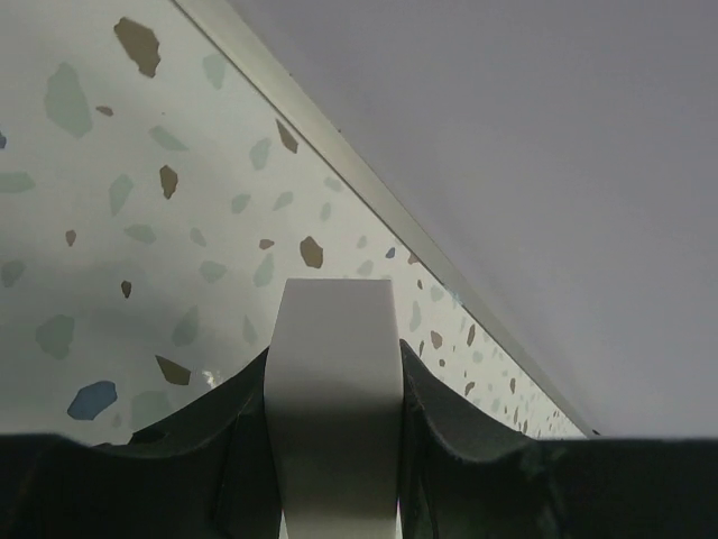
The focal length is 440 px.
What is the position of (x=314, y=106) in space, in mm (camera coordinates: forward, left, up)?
(228, 27, 87)

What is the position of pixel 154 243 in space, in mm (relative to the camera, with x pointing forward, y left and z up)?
(165, 81, 11)

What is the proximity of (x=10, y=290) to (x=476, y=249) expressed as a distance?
0.922ft

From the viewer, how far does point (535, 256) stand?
12.41 inches

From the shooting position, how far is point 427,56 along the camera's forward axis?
186mm

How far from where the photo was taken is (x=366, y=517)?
0.113 m

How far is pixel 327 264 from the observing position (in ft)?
0.786

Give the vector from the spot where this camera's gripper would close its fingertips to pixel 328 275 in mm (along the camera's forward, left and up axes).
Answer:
(93, 13, 23)

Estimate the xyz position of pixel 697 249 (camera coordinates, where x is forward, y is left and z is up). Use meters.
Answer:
(0.254, -0.194, 0.014)

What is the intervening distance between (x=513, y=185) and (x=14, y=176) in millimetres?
225

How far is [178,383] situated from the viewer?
0.577 feet

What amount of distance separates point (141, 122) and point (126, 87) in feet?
0.042

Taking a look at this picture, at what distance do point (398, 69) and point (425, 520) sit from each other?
185 mm

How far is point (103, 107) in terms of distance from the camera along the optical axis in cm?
15.0

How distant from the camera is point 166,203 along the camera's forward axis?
0.553 ft

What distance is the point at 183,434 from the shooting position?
72 millimetres

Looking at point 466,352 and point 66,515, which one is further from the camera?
point 466,352

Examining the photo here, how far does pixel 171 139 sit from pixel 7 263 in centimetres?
7.0

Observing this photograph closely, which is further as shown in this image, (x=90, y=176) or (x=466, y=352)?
(x=466, y=352)

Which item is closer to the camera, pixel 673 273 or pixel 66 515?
pixel 66 515

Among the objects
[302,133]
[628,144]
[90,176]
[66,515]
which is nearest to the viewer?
[66,515]

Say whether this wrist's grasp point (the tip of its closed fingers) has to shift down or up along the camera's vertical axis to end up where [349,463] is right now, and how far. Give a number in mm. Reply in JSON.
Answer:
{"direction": "down", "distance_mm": 20}

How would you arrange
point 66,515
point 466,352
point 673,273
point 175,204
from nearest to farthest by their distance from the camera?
point 66,515
point 175,204
point 673,273
point 466,352

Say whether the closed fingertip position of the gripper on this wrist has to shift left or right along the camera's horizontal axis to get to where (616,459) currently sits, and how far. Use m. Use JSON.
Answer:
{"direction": "right", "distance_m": 0.027}

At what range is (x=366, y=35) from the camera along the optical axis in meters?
0.187

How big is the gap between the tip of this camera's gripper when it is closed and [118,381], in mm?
84
